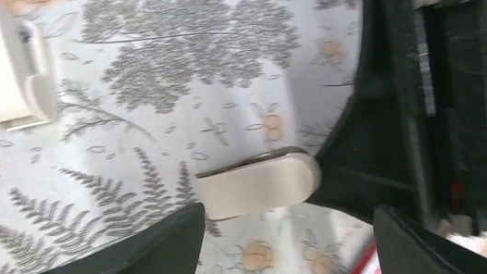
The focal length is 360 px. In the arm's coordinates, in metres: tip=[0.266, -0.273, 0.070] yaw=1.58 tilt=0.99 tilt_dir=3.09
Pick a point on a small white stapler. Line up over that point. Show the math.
Small white stapler: at (28, 104)
Going straight down, the gripper lands at: (277, 210)
Offset right in the image ≈ -0.131 m
Offset up in the image ≈ 0.053 m
Image right, in the arm's axes = (cos(yaw), sin(yaw)) = (cos(1.58), sin(1.58)) = (-0.009, 1.000)
Image up, in the arm's axes = (-sin(yaw), cos(yaw)) = (-1.000, -0.009)
Move = offset right × image right + offset up × image up = -0.131 × (-0.009, 1.000) + 0.053 × (-1.000, -0.009) = (-0.052, -0.131) m
Goal = tip + move = (0.266, -0.273) + (-0.052, -0.131) = (0.214, -0.404) m
Distance to move = √((-0.052)² + (-0.131)²) = 0.141 m
Already lined up (within 0.02 m)? 0.141 ≥ 0.02, so no
